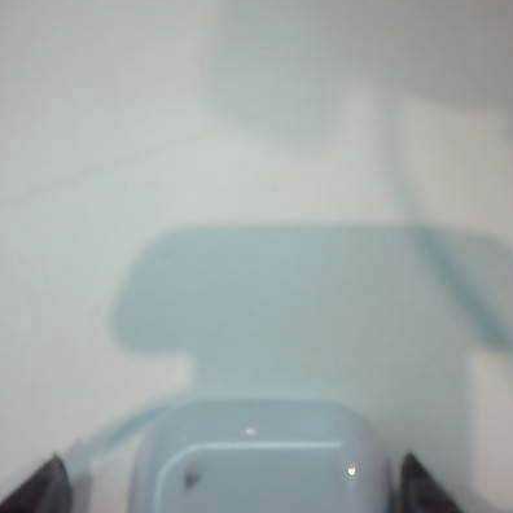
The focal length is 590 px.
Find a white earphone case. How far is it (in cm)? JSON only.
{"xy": [258, 477], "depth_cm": 9.7}
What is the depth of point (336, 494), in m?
0.097
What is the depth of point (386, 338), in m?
0.119
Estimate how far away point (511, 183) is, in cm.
13.1
